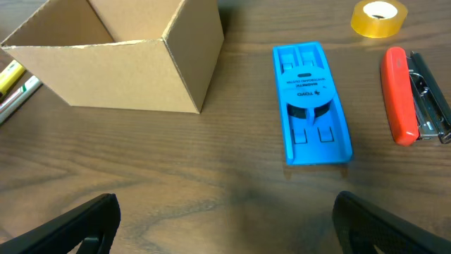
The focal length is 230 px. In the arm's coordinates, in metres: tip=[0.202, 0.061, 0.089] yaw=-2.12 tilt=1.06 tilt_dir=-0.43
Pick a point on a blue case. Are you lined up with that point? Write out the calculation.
Blue case: pixel (317, 140)
Where the gripper would land, going straight down: (250, 246)
Gap right in the picture ≈ 0.066 m
Gap up in the picture ≈ 0.082 m
Picture right, in the arm's axes = (cos(yaw), sin(yaw)) = (cos(-2.12), sin(-2.12)) = (-0.522, -0.853)
Picture up, in the arm's axes = (-sin(yaw), cos(yaw)) = (0.853, -0.522)
Move = gap right × picture right + gap up × picture up = 0.066 × (-0.522, -0.853) + 0.082 × (0.853, -0.522) = (0.035, -0.099) m
Goal = tip + move = (0.202, 0.061) + (0.035, -0.099) = (0.237, -0.038) m
Length of the move = √(0.035² + (-0.099)²) = 0.105 m
Lined up (within 0.02 m)? 0.105 ≥ 0.02, so no
